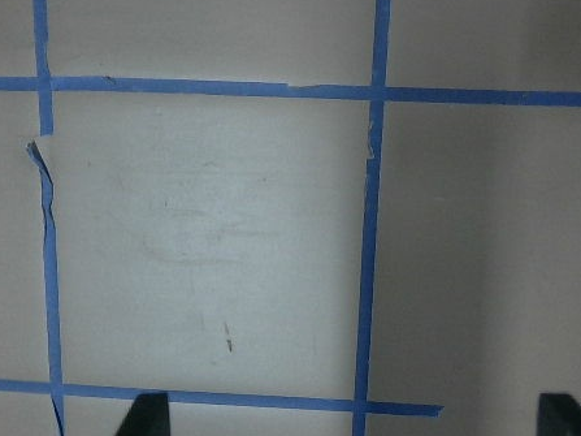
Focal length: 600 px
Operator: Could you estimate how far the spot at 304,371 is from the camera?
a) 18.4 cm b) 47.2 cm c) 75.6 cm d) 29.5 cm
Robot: b)
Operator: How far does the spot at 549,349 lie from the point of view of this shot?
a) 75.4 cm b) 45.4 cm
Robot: b)
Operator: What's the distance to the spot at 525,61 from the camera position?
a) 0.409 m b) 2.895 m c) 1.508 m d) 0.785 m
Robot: a)
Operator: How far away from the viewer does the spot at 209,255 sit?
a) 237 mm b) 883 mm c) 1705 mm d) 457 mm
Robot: d)
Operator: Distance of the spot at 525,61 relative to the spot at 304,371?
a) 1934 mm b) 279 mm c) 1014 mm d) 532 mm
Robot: b)
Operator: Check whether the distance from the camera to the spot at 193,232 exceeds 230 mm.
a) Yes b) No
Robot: a)
